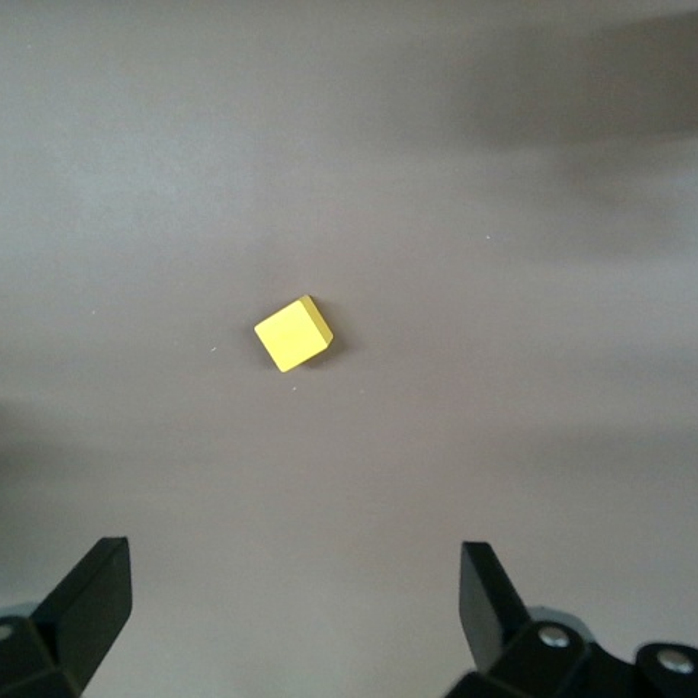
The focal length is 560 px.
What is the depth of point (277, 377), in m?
0.557
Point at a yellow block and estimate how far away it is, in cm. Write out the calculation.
Position in the image: (294, 333)
Opposite edges: (280, 310), (309, 357)
Size in pixels = sqrt((309 - 280)^2 + (357 - 310)^2) = 55 px
Physical size: about 4.8 cm
Distance = focal length * physical size / size in pixels = 560 * 4.8 / 55 = 48.9 cm
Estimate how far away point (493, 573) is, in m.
0.127
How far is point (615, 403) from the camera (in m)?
0.518
